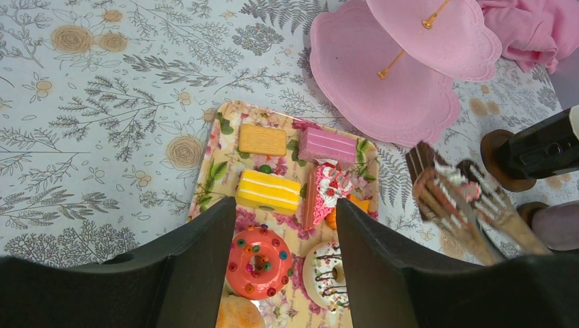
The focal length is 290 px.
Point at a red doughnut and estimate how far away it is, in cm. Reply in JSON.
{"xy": [256, 280], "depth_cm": 26.8}
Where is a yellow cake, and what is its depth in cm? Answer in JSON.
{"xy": [268, 193], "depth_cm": 30.3}
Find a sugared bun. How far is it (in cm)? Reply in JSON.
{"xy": [239, 316], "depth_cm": 25.2}
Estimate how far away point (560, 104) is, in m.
0.606
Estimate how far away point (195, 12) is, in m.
0.393
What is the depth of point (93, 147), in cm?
29.6
